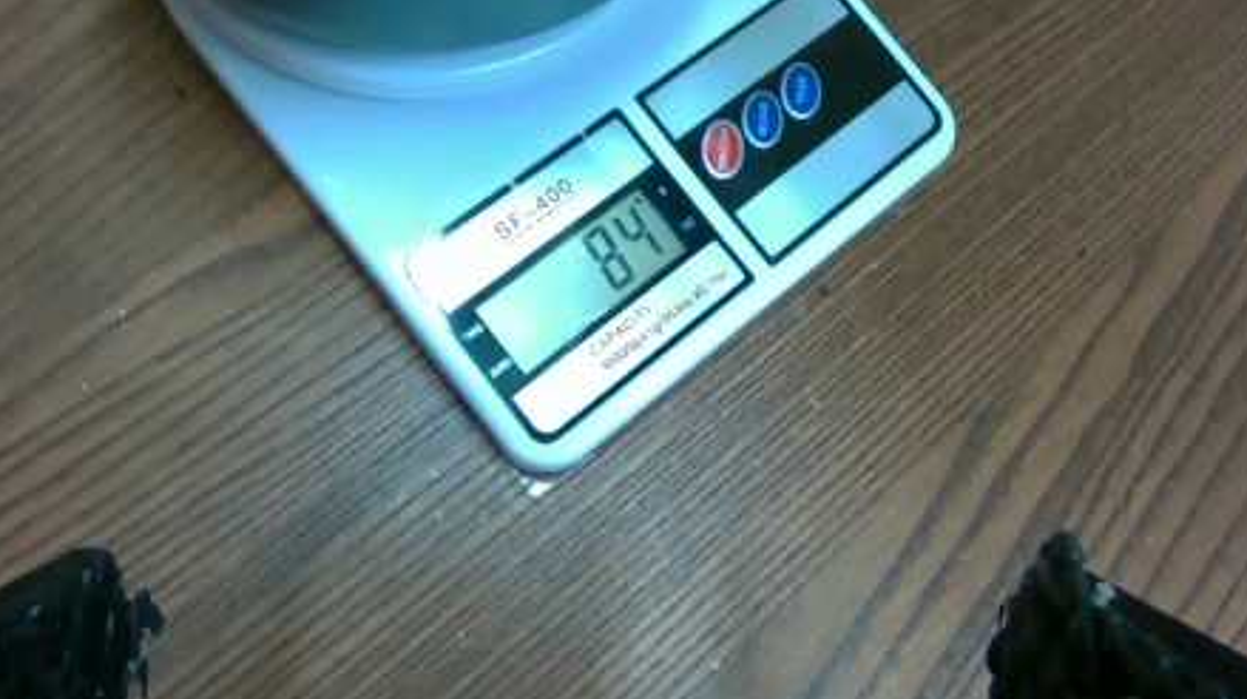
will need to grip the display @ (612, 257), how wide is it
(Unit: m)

About 0.020 m.

